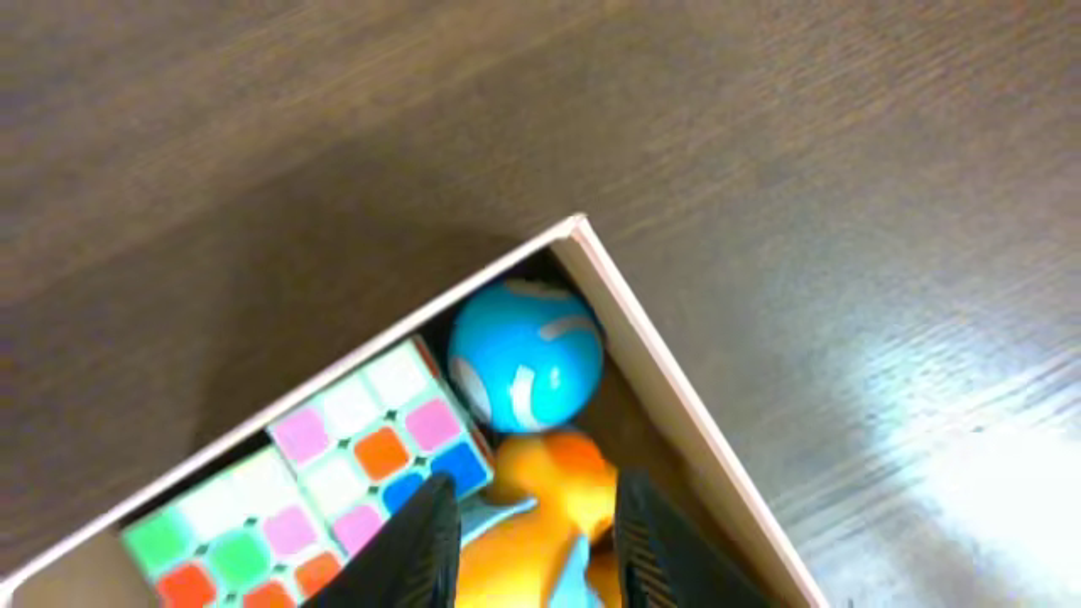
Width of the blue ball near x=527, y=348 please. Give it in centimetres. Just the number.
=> 5
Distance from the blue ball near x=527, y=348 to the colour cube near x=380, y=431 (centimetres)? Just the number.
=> 6
